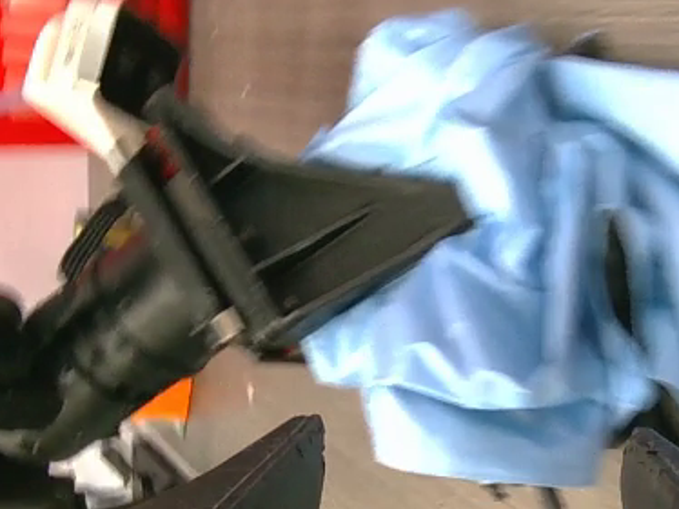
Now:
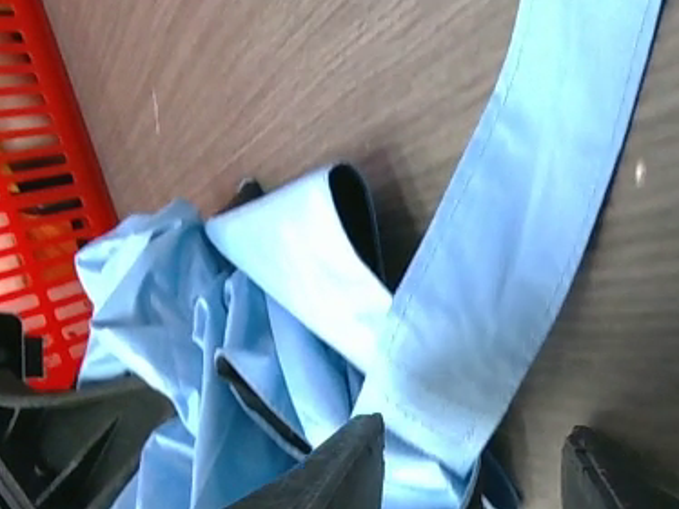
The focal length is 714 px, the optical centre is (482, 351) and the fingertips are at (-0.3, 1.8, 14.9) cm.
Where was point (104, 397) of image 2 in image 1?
[356, 185]
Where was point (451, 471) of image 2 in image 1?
out of view
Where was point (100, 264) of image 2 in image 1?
[410, 47]
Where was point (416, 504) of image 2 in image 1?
out of view
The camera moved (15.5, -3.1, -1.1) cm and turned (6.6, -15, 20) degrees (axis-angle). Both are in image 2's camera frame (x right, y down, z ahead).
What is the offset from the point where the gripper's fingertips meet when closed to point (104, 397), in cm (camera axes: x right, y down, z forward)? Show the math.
In image 1: (356, 185)
Lens distortion: small
Corrected for the turn = (356, 185) rotated by (-6.6, 15, -20) degrees = (508, 290)
Shift in x = 508 - 104 = 404 px
Pixels from centre = 508 - 482 = 26 px
Depth = (focal length * move right - pixels from centre * move ahead) / shift = (714 * 15.5 - 26 * (-1.1)) / 404 = (11067 - (-28.6)) / 404 = 11095.6 / 404 = 27.5 cm
Right of the camera = (x - centre x) * depth / focal length = (104 - 482) * 27.5 / 714 = -14.6 cm
Down from the camera = (y - centre y) * depth / focal length = (397 - 351) * 27.5 / 714 = 1.8 cm
From the fingertips = (right, down, depth) - fingertips = (-14.6, 1.8, 27.5) - (-0.3, 1.8, 14.9) = (-14.3, 0.0, 12.6) cm
Between the fingers? no
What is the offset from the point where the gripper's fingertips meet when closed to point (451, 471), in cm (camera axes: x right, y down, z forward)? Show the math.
In image 1: out of view, so can't triangulate
Depth by eye ≈ 16.4 cm
Right of the camera = (x - centre x) * depth / focal length = (451 - 482) * 16.4 / 714 = -0.7 cm
Down from the camera = (y - centre y) * depth / focal length = (471 - 351) * 16.4 / 714 = 2.8 cm
From the fingertips = (right, down, depth) - fingertips = (-0.7, 2.8, 16.4) - (-0.3, 1.8, 14.9) = (-0.4, 1.0, 1.5) cm
Between the fingers? maybe
